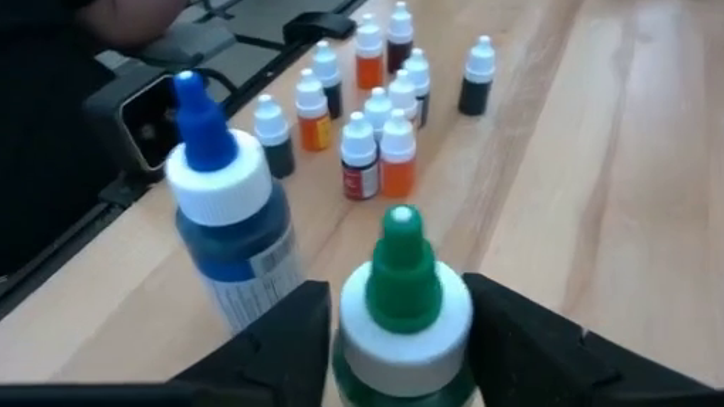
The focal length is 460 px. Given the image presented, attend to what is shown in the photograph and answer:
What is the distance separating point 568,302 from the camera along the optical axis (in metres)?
0.200

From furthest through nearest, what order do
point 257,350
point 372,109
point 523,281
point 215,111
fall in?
1. point 372,109
2. point 523,281
3. point 215,111
4. point 257,350

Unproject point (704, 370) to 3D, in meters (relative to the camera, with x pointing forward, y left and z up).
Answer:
(0.177, -0.132, -0.065)

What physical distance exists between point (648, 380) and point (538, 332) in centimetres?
1.7

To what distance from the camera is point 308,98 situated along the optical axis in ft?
0.841

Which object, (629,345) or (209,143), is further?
(629,345)

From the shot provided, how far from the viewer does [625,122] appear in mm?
288

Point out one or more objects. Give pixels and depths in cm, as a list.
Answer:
- green-topped food coloring bottle (402,331): 8.4 cm

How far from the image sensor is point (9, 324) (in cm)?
20.1

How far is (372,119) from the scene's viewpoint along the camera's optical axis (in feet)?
0.776

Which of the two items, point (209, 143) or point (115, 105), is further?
point (115, 105)

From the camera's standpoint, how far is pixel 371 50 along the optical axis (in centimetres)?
30.7

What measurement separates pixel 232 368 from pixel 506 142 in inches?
9.74

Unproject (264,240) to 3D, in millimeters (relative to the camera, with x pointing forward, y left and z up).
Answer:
(136, 29, -11)

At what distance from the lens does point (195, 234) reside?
0.131 meters

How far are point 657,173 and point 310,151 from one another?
0.644 ft

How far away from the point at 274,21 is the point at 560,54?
2.198 m

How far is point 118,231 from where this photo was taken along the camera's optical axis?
0.239m
